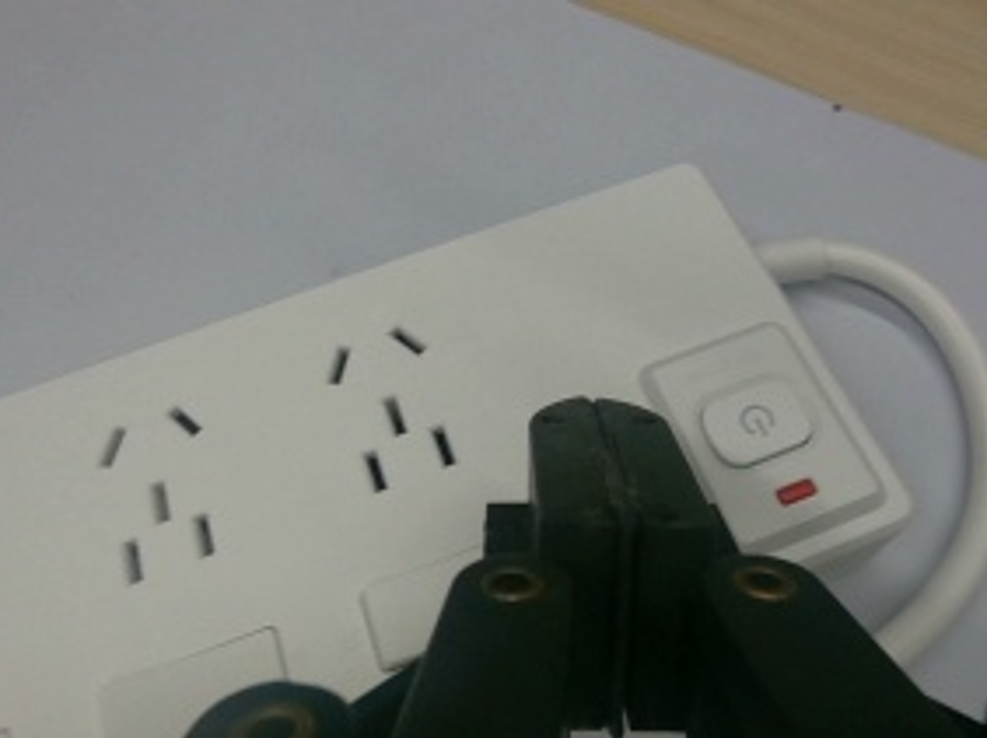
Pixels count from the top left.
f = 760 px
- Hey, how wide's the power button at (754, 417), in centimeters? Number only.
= 1.7
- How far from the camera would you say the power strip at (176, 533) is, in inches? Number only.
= 5.2
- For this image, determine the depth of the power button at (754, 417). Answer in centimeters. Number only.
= 13.2
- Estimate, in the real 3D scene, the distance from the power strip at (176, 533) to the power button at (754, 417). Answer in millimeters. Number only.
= 102
